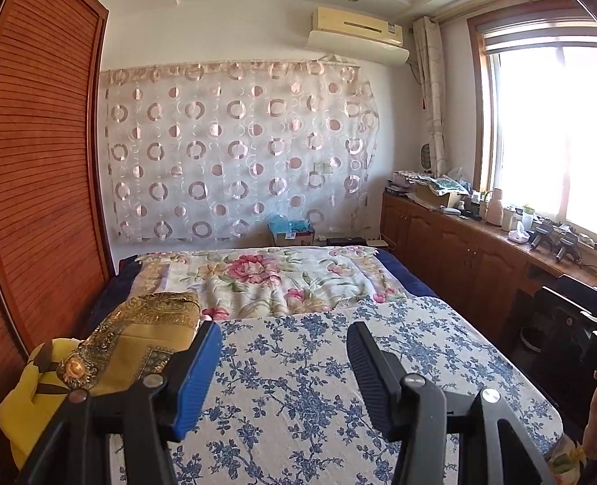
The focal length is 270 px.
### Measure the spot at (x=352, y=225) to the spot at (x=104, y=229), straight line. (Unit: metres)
1.889 metres

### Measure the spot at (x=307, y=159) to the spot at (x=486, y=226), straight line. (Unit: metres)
1.402 metres

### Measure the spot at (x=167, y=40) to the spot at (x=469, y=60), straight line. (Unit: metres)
2.334 metres

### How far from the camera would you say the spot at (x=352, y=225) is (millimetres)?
2345 millimetres

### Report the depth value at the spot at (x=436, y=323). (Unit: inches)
19.5 inches

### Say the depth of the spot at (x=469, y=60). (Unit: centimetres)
144.7 centimetres

